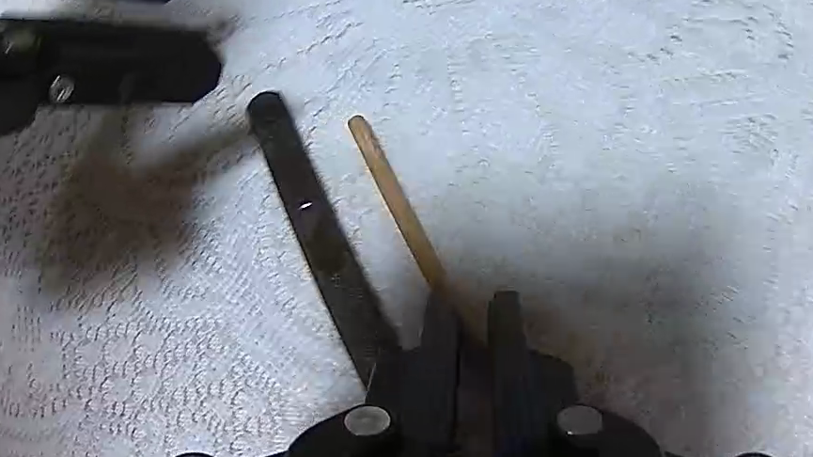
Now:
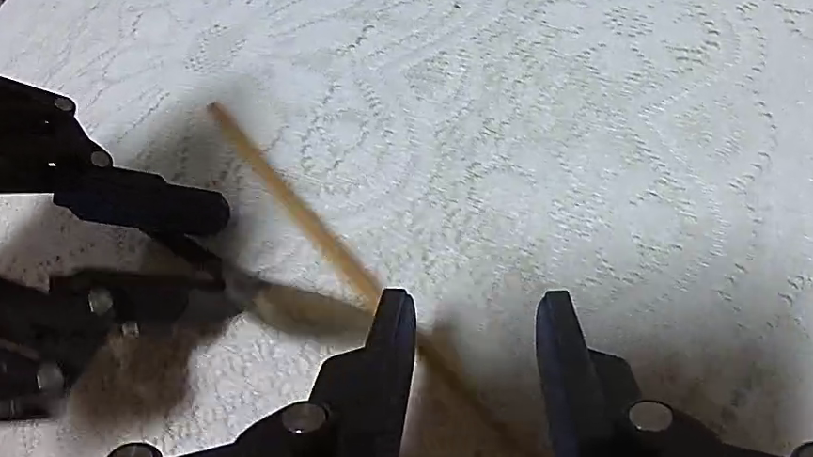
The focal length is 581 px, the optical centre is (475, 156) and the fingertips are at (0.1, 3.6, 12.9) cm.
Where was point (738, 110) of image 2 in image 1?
out of view
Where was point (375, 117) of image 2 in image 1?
[688, 179]
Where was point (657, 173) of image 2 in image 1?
out of view
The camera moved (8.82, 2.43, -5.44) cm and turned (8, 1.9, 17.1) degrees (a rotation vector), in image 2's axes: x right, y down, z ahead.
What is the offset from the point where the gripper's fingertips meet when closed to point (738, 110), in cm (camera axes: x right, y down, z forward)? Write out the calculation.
Same point in image 1: out of view, so can't triangulate
Estimated depth ≈ 17.4 cm
Right of the camera ≈ 8.5 cm
Down from the camera ≈ -1.5 cm
Offset = (right, down, depth) - fingertips = (8.5, -1.5, 17.4) - (0.1, 3.6, 12.9) = (8.4, -5.1, 4.5) cm
If I closed now, would that point be between the fingertips? no
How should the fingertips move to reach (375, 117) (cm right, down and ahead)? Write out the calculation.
Same point in image 1: (688, 179)
Lens distortion: small
With the camera's turn undone = (688, 179) rotated by (-8, -1.9, -17.1) degrees = (678, 198)
Parallax in x = 678 - 375 = 303 px
Pixels from centre = 678 - 475 = 203 px
Depth = (focal length × move right - pixels from centre × move ahead) / parallax = (581 × 8.82 - 203 × (-5.44)) / 303 = (5124.42 - (-1104.32)) / 303 = 6228.74 / 303 = 20.6 cm
Right of the camera = (x - centre x) × depth / focal length = (375 - 475) × 20.6 / 581 = -3.5 cm
Down from the camera = (y - centre y) × depth / focal length = (117 - 156) × 20.6 / 581 = -1.4 cm
Offset = (right, down, depth) - fingertips = (-3.5, -1.4, 20.6) - (0.1, 3.6, 12.9) = (-3.6, -5.0, 7.7) cm
If I closed now, would that point be between the fingertips? no
